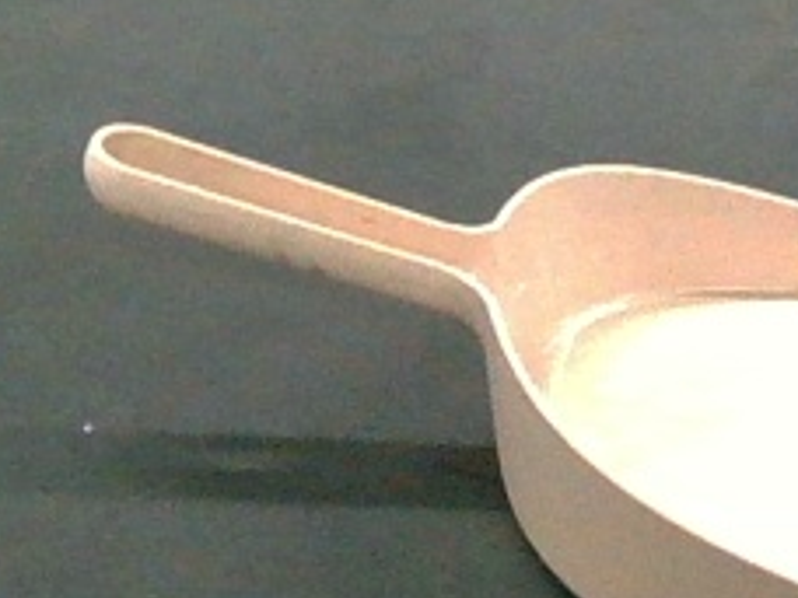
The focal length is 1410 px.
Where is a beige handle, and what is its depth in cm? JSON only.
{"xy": [162, 180], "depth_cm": 42.5}
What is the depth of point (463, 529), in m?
0.428
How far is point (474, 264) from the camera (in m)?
0.453
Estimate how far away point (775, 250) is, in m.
0.558
